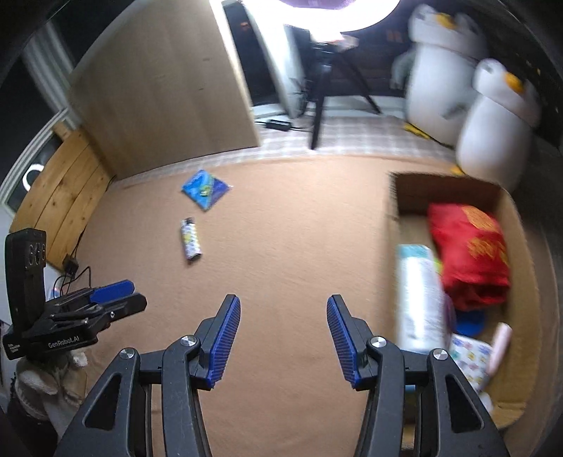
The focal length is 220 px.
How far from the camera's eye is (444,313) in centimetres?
13.8

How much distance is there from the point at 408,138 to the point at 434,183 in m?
0.183

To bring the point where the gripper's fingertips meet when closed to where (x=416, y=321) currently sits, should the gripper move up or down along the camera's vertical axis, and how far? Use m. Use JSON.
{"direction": "down", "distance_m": 0.026}

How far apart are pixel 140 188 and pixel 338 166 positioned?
488 mm

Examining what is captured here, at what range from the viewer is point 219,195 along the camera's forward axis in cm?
34.8

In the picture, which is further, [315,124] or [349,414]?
[315,124]

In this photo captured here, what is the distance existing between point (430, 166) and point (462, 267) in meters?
0.203

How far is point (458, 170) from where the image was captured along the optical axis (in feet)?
0.789

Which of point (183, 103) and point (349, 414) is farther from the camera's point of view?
point (183, 103)

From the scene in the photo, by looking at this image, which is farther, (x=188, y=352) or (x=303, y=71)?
(x=303, y=71)

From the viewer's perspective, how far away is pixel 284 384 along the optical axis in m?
0.189

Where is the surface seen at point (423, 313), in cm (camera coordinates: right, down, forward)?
(11.5, 5.6, 14.4)

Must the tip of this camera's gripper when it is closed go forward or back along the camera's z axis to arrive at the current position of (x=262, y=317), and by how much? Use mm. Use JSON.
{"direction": "forward", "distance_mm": 103}

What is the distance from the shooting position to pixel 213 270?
0.281m

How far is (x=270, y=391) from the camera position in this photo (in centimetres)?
18.8

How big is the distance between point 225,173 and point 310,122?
8.15 inches

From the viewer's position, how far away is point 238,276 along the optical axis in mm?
266

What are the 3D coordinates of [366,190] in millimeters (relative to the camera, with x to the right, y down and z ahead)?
(116, -75, 280)

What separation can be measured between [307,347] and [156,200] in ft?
1.381

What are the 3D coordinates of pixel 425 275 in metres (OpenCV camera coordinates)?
(0.132, 0.029, 0.167)

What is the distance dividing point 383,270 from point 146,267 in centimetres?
36.3

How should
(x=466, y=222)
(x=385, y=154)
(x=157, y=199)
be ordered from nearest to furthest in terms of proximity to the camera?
(x=466, y=222)
(x=385, y=154)
(x=157, y=199)

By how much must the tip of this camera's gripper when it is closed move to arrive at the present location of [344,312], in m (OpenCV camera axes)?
(0.029, -0.003, -0.031)

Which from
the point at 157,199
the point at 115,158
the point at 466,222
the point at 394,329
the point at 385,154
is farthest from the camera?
the point at 115,158

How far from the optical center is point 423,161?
278 mm

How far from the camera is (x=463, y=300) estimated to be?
0.470ft

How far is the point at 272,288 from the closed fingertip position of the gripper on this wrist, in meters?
0.119
